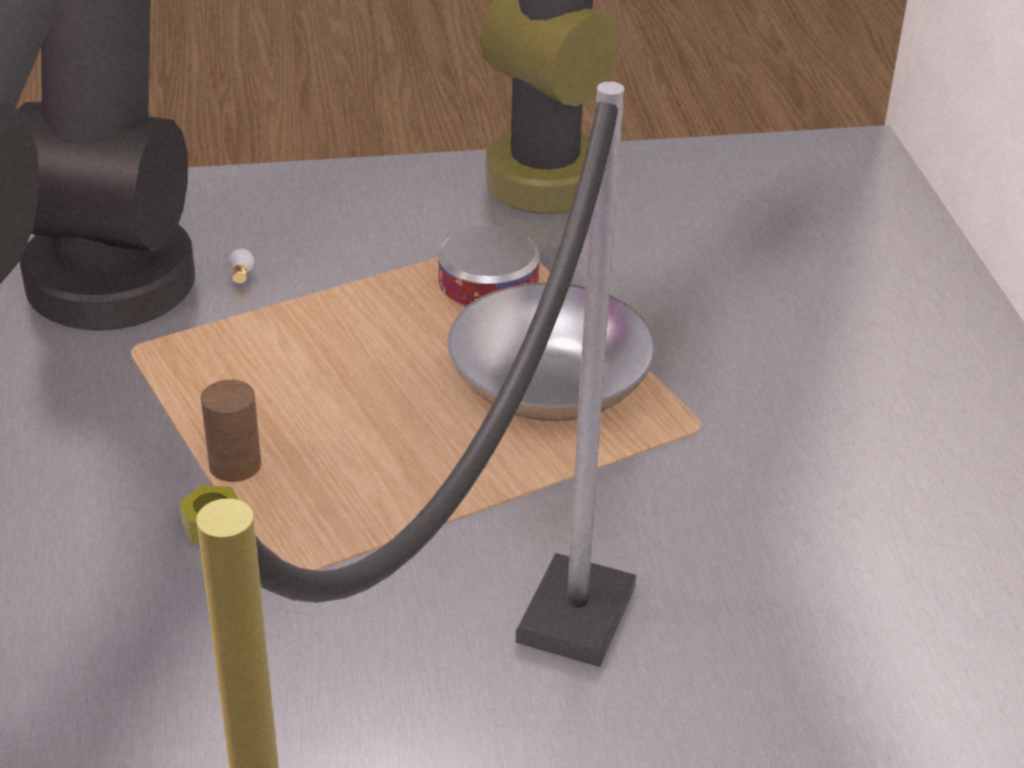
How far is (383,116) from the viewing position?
11.518 ft

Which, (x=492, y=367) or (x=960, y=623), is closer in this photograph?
(x=960, y=623)

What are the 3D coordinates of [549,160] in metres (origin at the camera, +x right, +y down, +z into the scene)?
(0.034, -0.201, 1.483)

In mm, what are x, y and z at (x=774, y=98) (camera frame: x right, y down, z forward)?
(576, -627, 3612)

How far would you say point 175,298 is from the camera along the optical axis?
135.9 centimetres

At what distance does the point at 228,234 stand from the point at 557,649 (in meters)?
0.570

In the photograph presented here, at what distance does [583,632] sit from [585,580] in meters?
0.034

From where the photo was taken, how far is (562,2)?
1.395 meters

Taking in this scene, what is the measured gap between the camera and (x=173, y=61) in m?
3.689

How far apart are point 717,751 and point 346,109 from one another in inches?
105.98

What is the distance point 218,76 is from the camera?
143.20 inches

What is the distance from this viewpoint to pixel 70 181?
127.5cm

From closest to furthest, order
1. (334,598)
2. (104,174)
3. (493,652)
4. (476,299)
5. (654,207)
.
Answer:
(334,598), (493,652), (104,174), (476,299), (654,207)

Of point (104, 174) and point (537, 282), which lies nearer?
point (104, 174)

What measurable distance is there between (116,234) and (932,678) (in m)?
0.699

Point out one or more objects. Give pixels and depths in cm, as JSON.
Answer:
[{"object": "can", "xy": [485, 262], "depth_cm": 136.4}, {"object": "cylinder", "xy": [231, 430], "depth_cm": 116.4}]

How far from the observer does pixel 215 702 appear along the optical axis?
1.034 metres

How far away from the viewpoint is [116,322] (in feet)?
4.376
